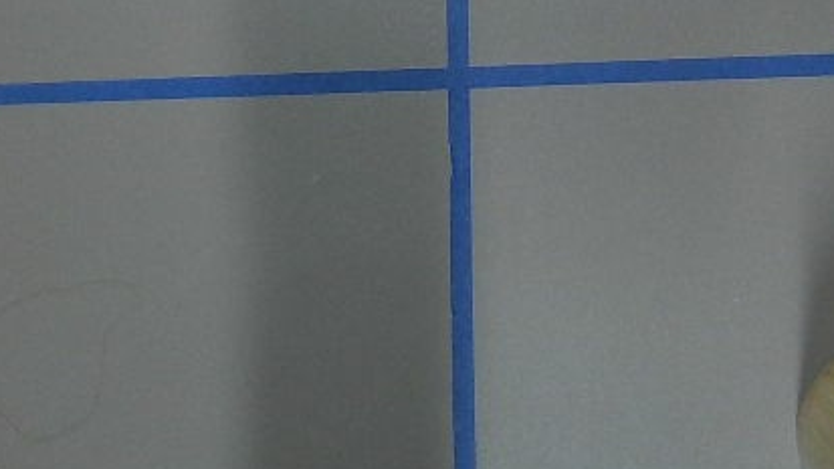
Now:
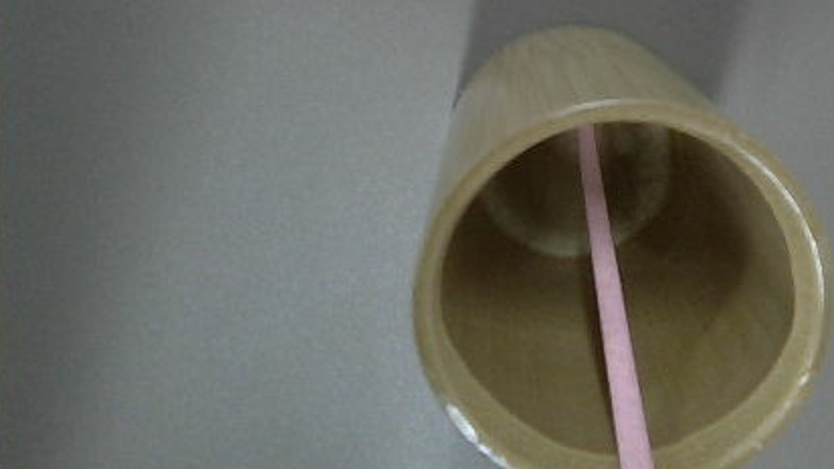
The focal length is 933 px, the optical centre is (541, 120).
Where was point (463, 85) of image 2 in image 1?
[802, 397]
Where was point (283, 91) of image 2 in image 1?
[675, 418]
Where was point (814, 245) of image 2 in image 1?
out of view
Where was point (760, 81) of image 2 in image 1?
out of view
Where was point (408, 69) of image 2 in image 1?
[761, 390]
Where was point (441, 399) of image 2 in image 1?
out of view
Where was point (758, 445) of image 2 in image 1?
out of view
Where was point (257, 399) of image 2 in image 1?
out of view
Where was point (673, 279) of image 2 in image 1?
out of view
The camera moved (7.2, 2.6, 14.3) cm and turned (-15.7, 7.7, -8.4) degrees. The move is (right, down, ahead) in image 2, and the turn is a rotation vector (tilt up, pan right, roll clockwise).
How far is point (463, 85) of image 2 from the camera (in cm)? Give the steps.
In image 1: (802, 397)
Lens distortion: small
Corrected for the turn = (802, 397) rotated by (15.7, -7.7, 8.4) degrees = (640, 154)
Parallax in x = 640 − 463 = 177 px
Pixels from centre = 640 − 541 = 99 px
Depth = (focal length × move right − pixels from centre × move ahead) ÷ parallax = (933 × 7.2 − 99 × 14.3) ÷ 177 = (6717.6 − 1415.7) ÷ 177 = 5301.9 ÷ 177 = 30.0 cm
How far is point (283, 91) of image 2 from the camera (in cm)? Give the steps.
In image 1: (675, 418)
Lens distortion: small
Corrected for the turn = (675, 418) rotated by (15.7, -7.7, 8.4) degrees = (521, 158)
Parallax in x = 521 − 283 = 238 px
Pixels from centre = 521 − 541 = -20 px
Depth = (focal length × move right − pixels from centre × move ahead) ÷ parallax = (933 × 7.2 − (-20) × 14.3) ÷ 238 = (6717.6 − (-286)) ÷ 238 = 7003.6 ÷ 238 = 29.4 cm
